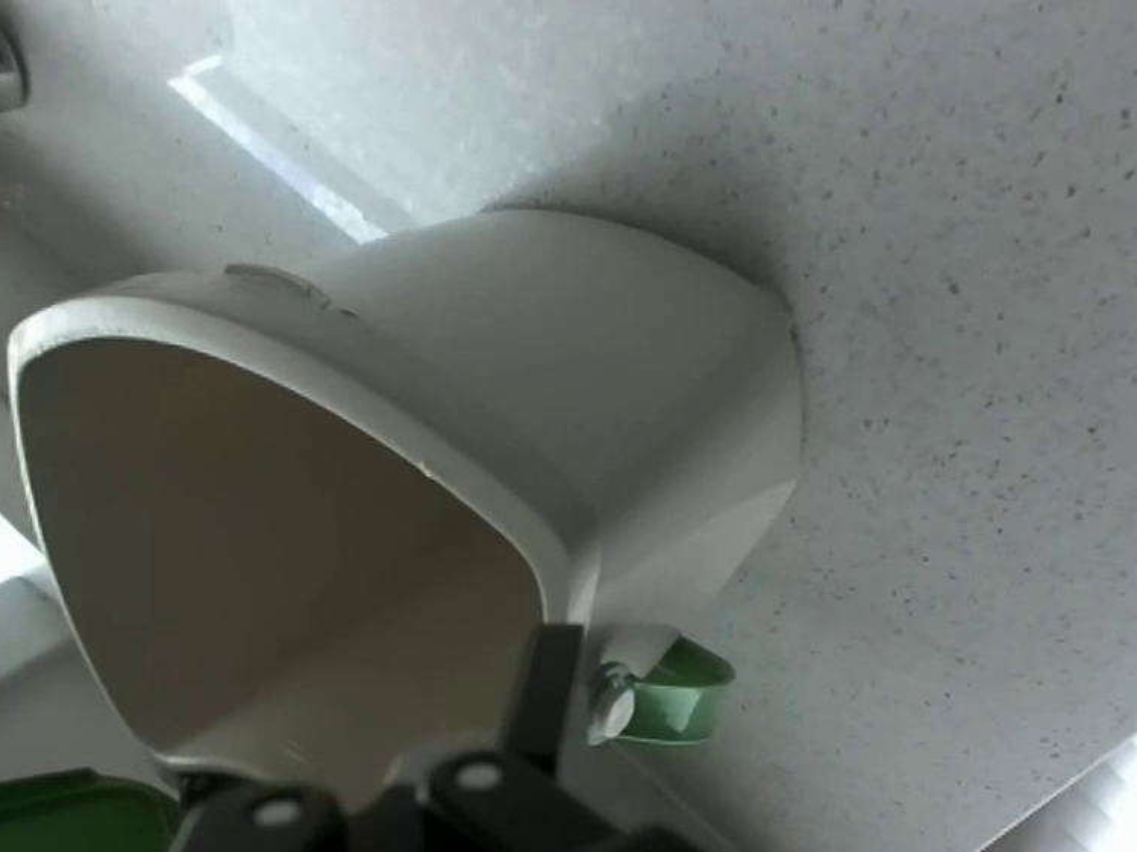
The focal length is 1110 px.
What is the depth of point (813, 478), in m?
0.507
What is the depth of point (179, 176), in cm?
65.1
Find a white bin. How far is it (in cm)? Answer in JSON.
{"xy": [425, 449], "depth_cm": 29.7}
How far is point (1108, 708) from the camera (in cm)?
47.9
